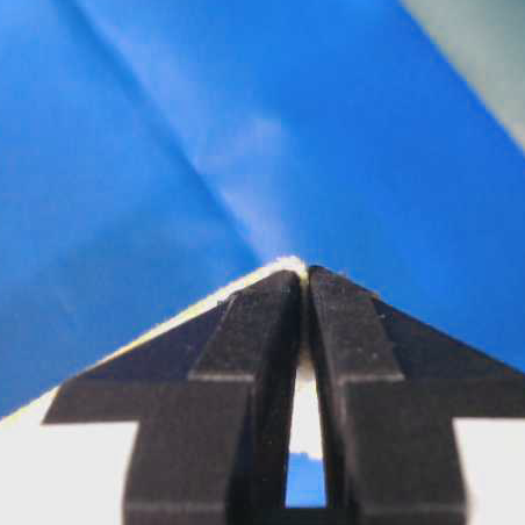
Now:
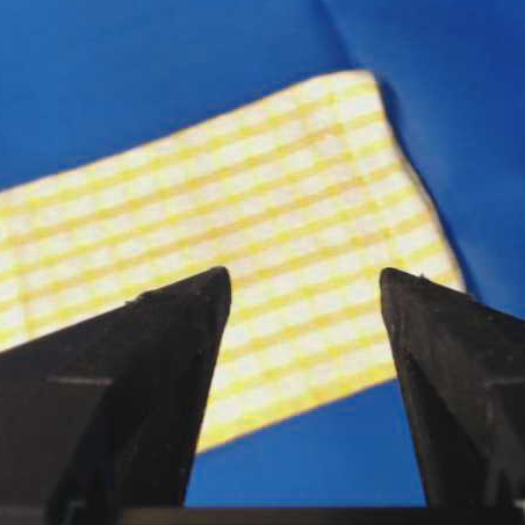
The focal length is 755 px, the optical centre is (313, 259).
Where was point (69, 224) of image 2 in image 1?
out of view
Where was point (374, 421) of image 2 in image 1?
hidden
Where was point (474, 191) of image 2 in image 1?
[227, 134]
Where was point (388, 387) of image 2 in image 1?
hidden
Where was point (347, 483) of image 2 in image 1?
hidden
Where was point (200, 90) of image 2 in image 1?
out of view
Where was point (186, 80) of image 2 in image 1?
out of view
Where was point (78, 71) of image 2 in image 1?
out of view
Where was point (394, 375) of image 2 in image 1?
hidden
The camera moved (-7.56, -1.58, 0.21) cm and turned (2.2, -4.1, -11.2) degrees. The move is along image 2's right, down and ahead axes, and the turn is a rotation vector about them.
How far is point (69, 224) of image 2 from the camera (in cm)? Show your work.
Same point in image 1: out of view, so can't triangulate
Depth: about 33.2 cm
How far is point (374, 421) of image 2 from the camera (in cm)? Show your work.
Same point in image 1: hidden, so can't triangulate
Depth: about 29.7 cm
